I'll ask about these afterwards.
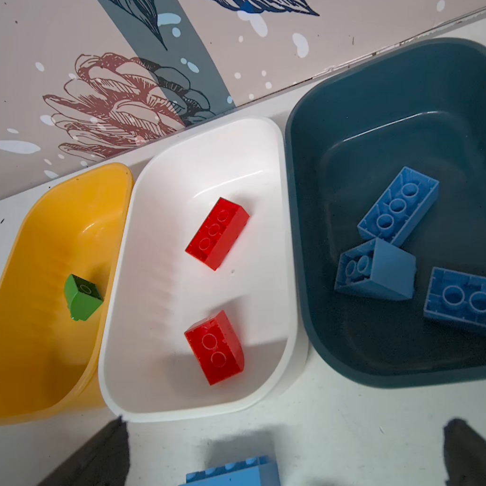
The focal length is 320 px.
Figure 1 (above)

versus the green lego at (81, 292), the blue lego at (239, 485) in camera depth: closer
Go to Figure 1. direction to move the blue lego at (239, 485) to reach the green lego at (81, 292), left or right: left
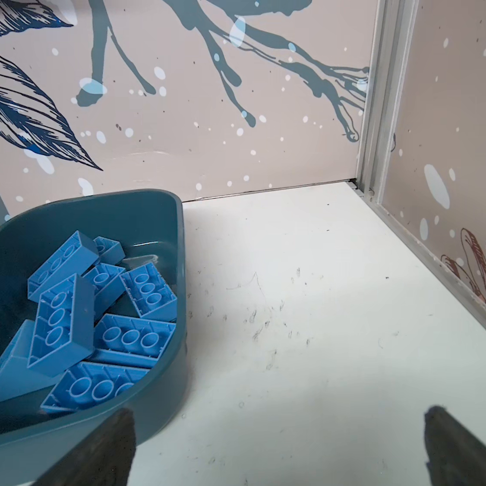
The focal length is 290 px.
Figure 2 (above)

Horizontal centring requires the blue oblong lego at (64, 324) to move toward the right.
